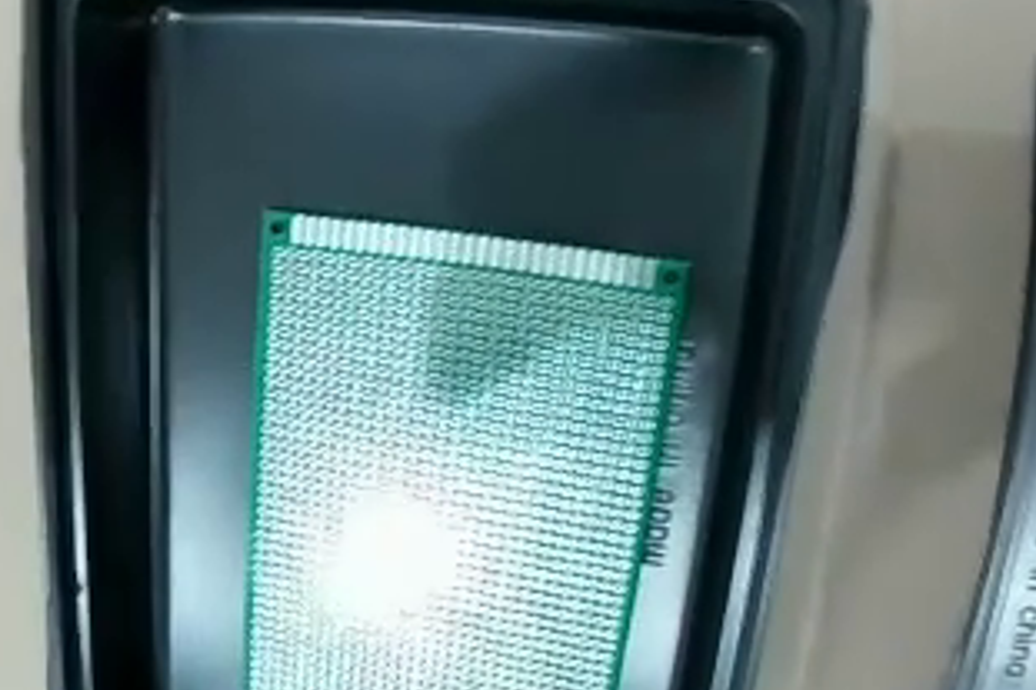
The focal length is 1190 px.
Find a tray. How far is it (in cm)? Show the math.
Position in the image: (621, 88)
Endpoints: (41, 393), (783, 465)
Size in the image = sqrt((783 - 41)**2 + (465 - 393)**2) = 745 px
True size ~ 13.2 cm
Distance = focal length * true size / size in the image = 1190 * 13.2 / 745 = 21.1 cm
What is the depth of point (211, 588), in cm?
25.4
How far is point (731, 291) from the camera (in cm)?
20.2
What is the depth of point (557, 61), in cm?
19.7
